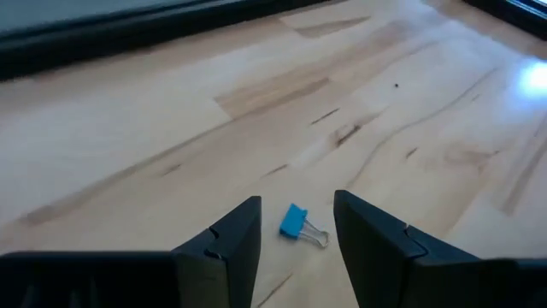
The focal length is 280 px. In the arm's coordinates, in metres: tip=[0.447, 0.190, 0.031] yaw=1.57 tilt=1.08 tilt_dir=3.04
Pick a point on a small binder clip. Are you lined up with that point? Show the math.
Small binder clip: at (293, 222)
Going straight down, the gripper lands at: (284, 238)
Gap right in the picture ≈ 0.004 m
Gap up in the picture ≈ 0.007 m
Picture right, in the arm's axes = (cos(yaw), sin(yaw)) = (cos(1.57), sin(1.57)) = (0.001, 1.000)
Picture up, in the arm's axes = (-sin(yaw), cos(yaw)) = (-1.000, 0.001)
Move = gap right · picture right + gap up · picture up = 0.004 · (0.001, 1.000) + 0.007 · (-1.000, 0.001) = (-0.007, 0.004) m
New position = tip + move = (0.447, 0.190) + (-0.007, 0.004) = (0.440, 0.194) m
Distance to move = √((-0.007)² + 0.004²) = 0.008 m
Lined up (within 0.02 m)? 0.008 < 0.02, so yes
